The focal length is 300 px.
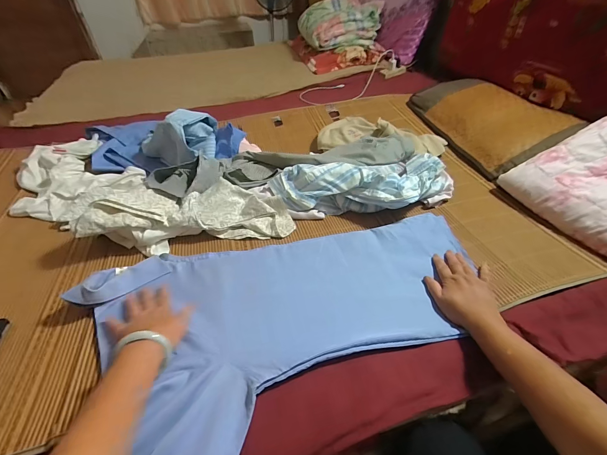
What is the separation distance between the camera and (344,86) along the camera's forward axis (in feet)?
4.870

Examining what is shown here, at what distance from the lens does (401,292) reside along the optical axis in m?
0.583

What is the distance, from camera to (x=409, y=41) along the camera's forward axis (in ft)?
5.060

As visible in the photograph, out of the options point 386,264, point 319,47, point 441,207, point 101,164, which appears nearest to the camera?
point 386,264

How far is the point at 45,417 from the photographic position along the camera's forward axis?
425mm

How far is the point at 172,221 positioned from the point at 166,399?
361 millimetres

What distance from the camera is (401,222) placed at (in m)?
0.720

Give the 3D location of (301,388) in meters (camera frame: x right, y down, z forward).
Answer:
(-0.003, 0.244, 0.458)

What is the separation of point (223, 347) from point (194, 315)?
0.272 ft

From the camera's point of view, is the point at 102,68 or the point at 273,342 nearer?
the point at 273,342

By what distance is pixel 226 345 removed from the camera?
1.610 feet

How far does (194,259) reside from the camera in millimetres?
648

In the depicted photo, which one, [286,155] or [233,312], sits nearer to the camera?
[233,312]

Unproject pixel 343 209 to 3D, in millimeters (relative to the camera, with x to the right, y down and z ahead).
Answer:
(102, -45, 764)

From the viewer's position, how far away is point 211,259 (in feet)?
2.123

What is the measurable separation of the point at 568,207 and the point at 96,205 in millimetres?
1021

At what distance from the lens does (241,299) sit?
0.561m

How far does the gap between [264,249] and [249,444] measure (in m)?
0.351

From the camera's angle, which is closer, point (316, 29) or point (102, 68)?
point (316, 29)

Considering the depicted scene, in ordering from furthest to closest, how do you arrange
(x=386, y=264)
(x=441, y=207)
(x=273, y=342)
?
(x=441, y=207)
(x=386, y=264)
(x=273, y=342)

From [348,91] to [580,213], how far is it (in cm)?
110.3

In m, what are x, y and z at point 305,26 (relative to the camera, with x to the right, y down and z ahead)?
(0.015, -1.191, 1.784)

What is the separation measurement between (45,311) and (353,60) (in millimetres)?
1713
